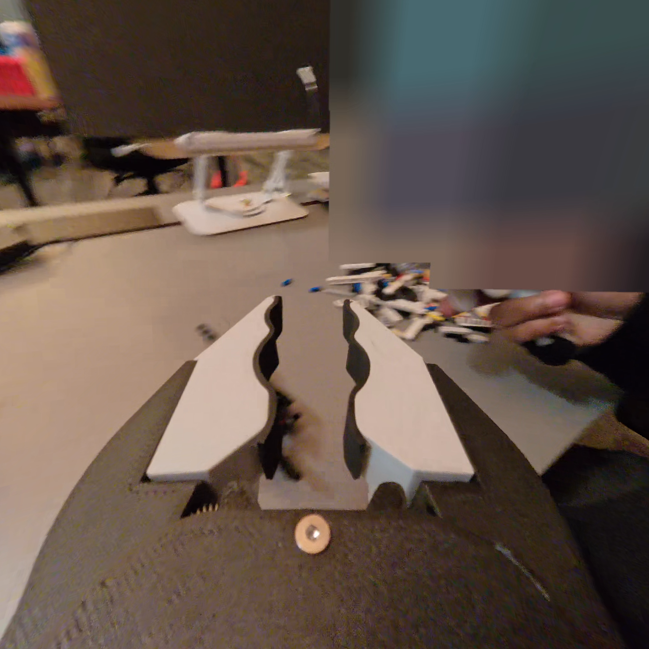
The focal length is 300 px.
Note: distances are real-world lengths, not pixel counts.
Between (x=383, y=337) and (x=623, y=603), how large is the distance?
22.3 centimetres

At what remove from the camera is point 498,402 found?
0.28m

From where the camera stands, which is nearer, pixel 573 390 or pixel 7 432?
pixel 7 432

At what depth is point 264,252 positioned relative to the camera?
0.47 metres

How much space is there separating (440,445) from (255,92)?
537 millimetres

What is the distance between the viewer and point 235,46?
41.7 cm

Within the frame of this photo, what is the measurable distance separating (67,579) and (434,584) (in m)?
0.06

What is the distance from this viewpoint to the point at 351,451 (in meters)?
0.21

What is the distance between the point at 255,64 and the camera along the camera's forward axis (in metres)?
0.43

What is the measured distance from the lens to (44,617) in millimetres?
42

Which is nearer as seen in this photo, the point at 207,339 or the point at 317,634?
the point at 317,634

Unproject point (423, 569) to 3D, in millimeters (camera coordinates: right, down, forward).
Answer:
(15, 38, 45)

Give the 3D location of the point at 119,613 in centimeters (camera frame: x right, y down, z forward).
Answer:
(-2.9, 4.1, 4.0)

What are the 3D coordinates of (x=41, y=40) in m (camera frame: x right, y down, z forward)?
(-0.310, -0.309, 0.326)

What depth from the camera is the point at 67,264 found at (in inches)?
15.92

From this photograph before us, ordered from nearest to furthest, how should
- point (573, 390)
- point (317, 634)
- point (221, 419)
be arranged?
1. point (317, 634)
2. point (221, 419)
3. point (573, 390)

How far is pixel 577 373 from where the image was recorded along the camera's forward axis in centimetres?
31.4

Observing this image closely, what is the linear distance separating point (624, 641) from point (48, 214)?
2.725ft

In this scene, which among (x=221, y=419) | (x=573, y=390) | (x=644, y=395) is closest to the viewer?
(x=221, y=419)

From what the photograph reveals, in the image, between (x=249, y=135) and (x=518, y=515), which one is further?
(x=249, y=135)

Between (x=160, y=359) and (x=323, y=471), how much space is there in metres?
0.19

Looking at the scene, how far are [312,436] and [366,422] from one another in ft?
0.58

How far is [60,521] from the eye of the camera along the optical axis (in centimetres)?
5.4
